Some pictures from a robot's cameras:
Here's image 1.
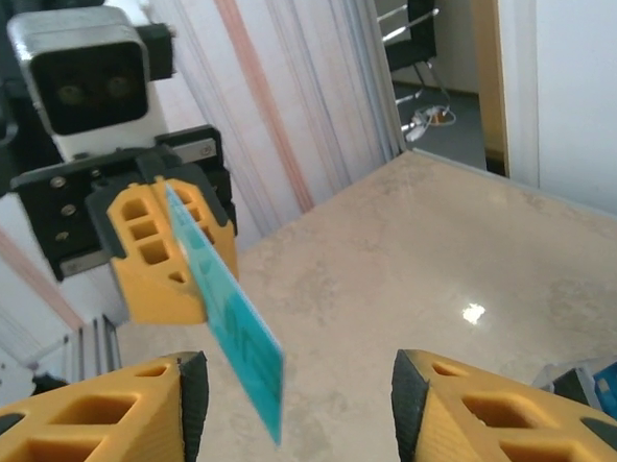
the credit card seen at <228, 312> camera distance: 5 inches.
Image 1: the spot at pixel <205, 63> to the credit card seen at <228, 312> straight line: 27 inches.
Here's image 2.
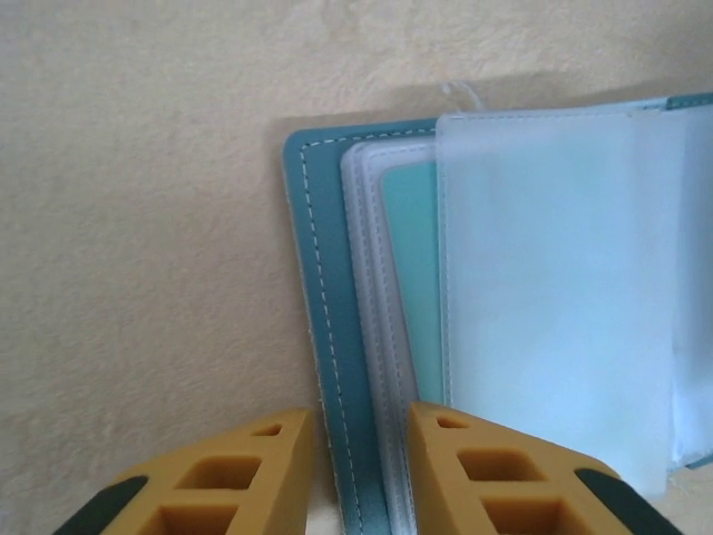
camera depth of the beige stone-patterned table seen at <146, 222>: 3 inches.
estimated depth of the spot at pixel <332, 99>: 4 inches.
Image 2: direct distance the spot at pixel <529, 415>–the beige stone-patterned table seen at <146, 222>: 4 inches.
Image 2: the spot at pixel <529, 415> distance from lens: 4 inches.
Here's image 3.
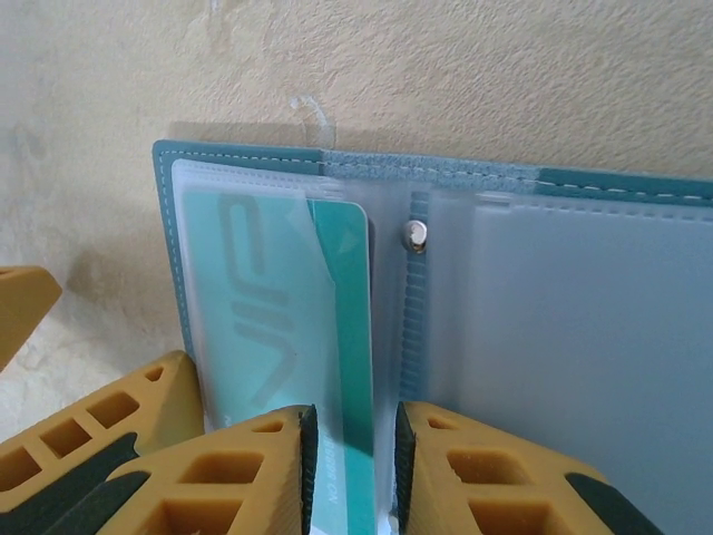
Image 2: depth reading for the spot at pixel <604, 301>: 4 inches.
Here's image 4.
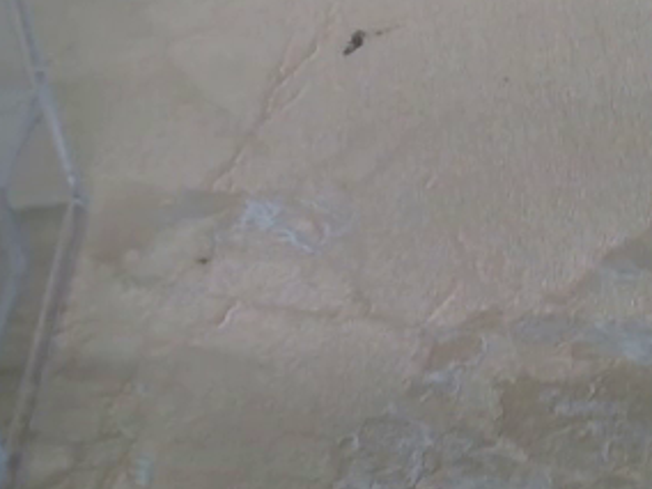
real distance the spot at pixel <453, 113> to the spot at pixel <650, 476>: 3 inches.
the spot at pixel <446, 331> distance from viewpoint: 7 inches.
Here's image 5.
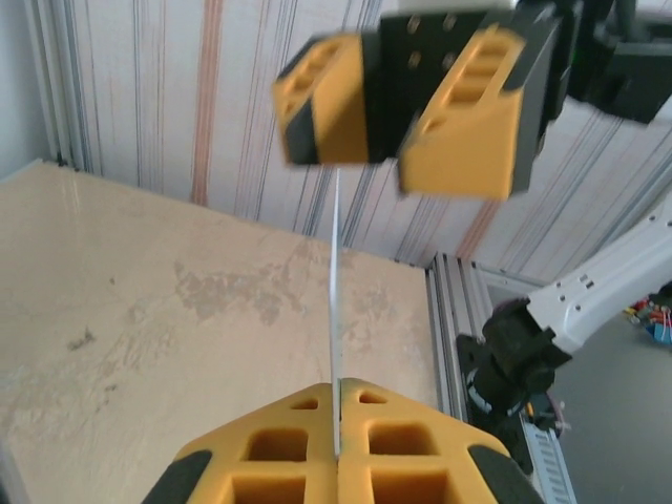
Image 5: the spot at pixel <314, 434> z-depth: 3 inches.
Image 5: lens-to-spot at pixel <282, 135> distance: 6 inches.
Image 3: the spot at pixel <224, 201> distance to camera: 4 inches.
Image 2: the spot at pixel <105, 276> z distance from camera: 3 inches.
